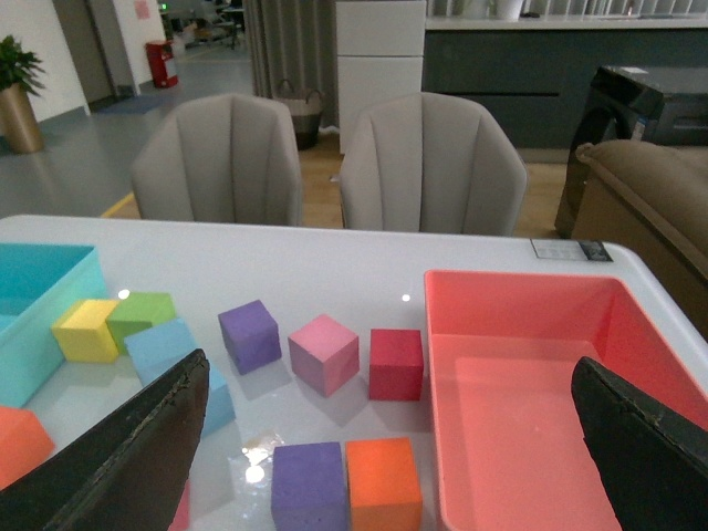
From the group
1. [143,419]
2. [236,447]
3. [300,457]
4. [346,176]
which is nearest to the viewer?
[143,419]

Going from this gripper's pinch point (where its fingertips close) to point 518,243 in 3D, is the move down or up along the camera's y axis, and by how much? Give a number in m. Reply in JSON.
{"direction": "up", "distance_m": 0.074}

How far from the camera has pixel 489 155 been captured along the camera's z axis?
44.52 inches

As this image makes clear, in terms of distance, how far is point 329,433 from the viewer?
491 millimetres

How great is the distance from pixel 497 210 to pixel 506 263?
40.9 cm

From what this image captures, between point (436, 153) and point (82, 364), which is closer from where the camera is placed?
point (82, 364)

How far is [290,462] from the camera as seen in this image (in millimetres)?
389

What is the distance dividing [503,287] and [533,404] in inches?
5.73

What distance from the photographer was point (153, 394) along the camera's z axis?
8.1 cm

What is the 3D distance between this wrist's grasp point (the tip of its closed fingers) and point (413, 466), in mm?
325

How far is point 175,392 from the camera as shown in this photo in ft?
0.272

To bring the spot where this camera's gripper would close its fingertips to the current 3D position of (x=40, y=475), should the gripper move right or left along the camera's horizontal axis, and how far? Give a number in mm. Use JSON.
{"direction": "left", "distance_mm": 54}

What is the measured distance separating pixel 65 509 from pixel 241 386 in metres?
0.513

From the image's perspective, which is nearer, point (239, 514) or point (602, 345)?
point (239, 514)

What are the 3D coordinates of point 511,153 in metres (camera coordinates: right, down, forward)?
(0.398, -0.298, 1.110)

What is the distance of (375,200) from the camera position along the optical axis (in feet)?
3.815

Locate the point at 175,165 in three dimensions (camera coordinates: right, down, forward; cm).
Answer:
(-48.4, -28.5, 118.5)

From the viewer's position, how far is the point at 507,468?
1.456ft

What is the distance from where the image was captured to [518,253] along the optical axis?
2.671 feet

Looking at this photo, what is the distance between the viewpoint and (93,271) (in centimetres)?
62.0

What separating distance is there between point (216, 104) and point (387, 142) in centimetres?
46.1

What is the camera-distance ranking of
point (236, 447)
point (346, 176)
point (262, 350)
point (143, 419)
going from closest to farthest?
point (143, 419) < point (236, 447) < point (262, 350) < point (346, 176)

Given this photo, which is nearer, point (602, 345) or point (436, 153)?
point (602, 345)

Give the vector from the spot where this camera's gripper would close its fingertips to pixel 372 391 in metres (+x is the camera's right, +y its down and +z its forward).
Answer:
(0.013, 0.119, 0.419)

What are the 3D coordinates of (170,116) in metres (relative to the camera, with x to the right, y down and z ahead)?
(-0.486, -0.409, 1.160)

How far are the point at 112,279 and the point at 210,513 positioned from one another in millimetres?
487

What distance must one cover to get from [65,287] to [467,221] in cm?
96.7
